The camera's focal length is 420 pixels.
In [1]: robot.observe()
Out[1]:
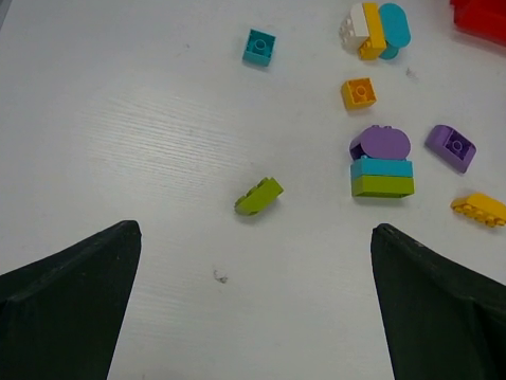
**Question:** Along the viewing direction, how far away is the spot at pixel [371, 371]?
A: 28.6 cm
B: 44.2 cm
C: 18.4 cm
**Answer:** B

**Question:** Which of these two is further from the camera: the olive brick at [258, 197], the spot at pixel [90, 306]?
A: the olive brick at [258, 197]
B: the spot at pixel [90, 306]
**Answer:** A

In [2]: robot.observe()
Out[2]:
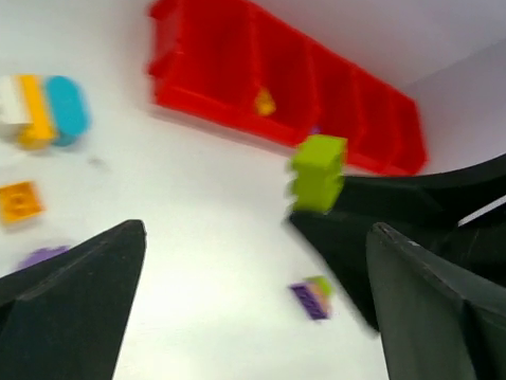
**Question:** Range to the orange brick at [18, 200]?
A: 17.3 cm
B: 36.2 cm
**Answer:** B

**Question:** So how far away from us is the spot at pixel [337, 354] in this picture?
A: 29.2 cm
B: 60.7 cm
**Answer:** B

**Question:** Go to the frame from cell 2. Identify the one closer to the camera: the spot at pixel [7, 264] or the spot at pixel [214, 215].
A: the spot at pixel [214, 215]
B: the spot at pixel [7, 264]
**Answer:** B

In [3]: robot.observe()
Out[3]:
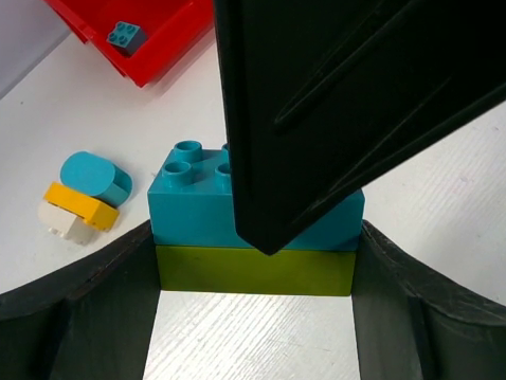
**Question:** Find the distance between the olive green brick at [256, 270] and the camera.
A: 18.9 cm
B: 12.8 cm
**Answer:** B

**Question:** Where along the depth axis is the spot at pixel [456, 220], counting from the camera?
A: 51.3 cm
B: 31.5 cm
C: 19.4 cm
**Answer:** B

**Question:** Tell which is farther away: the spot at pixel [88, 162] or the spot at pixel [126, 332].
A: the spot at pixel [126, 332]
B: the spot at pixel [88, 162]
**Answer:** B

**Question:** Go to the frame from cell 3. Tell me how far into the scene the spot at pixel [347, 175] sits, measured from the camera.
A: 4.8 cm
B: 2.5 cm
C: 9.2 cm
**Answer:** C

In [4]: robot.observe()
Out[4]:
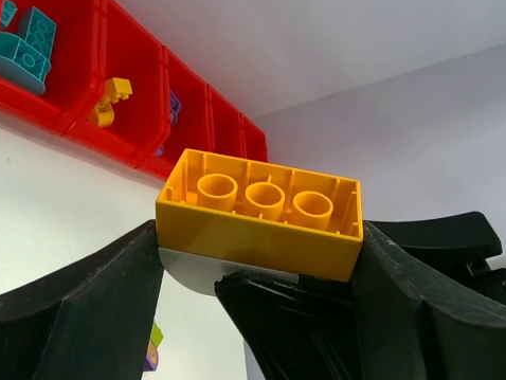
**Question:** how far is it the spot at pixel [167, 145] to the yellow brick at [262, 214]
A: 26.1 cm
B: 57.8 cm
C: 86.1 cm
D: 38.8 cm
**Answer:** B

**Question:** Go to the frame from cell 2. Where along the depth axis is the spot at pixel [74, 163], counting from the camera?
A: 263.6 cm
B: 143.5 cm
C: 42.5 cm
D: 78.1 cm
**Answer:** C

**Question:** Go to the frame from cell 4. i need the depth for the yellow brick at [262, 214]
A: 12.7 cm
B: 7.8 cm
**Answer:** A

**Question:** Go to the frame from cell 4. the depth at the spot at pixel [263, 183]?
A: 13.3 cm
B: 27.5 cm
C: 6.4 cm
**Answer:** A

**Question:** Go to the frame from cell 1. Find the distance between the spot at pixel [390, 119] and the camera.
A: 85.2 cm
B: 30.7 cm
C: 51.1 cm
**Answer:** C

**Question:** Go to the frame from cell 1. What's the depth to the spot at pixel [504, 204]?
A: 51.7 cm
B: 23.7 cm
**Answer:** A

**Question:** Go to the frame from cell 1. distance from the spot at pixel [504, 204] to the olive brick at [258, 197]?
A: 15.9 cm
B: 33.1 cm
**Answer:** B

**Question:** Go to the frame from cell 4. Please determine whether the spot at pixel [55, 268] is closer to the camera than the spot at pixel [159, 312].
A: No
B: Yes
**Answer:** B

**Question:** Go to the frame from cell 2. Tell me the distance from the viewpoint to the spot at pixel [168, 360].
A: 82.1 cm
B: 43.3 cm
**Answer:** B

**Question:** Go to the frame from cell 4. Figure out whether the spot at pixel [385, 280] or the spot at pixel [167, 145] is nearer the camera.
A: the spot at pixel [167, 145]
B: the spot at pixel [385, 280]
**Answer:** B

